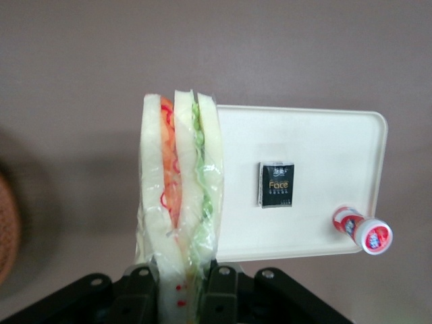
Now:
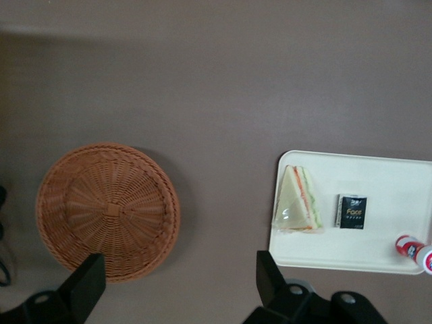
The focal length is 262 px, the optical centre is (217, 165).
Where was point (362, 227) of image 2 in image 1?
[290, 203]
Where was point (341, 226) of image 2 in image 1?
[264, 204]
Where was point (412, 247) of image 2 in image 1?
[350, 223]
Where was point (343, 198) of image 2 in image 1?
[264, 168]
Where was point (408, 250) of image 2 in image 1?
[346, 226]
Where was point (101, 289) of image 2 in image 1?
on the gripper
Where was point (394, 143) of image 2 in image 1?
[327, 90]
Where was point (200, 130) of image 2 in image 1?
[45, 79]
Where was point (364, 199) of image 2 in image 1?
[291, 167]
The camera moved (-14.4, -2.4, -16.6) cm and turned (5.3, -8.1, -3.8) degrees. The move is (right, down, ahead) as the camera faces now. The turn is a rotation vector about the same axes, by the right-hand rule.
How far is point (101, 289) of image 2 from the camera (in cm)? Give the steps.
In image 1: it moves with the camera, so can't triangulate
Depth ≈ 14.1 cm
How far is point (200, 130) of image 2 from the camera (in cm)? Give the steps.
In image 1: (45, 79)
Lens distortion: small
Without the rotation = (45, 79) rotated by (-5.3, 8.1, 3.8) degrees = (102, 102)
Parallax in x = 102 − 200 = -98 px
Pixels from centre = 102 − 217 = -115 px
Depth = (focal length × move right − pixels from centre × move ahead) / parallax = (262 × (-14.4) − (-115) × (-16.6)) / (-98) = (-3772.8 − 1909) / (-98) = -5681.8 / (-98) = 58.0 cm
